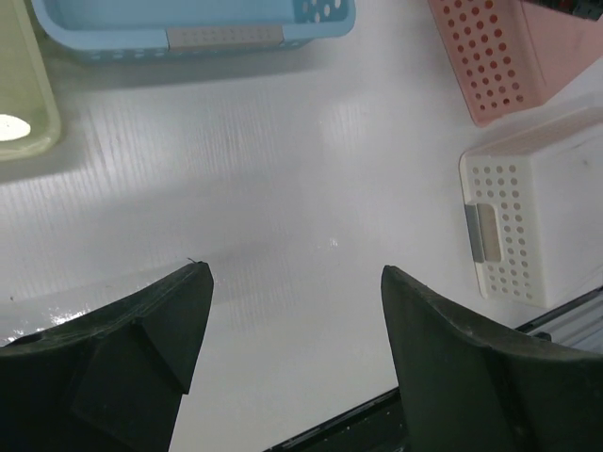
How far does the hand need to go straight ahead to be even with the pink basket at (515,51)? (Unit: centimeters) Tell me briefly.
It's 28.8 cm.
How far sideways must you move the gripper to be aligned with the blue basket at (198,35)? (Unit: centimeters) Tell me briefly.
My estimate is 6.6 cm left.
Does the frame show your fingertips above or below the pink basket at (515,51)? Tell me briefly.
In the frame, the fingertips are below the pink basket at (515,51).
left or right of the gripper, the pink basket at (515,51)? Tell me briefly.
Right, I think.
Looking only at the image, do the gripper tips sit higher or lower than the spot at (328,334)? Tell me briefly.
In the image, the gripper tips appear higher than the spot at (328,334).
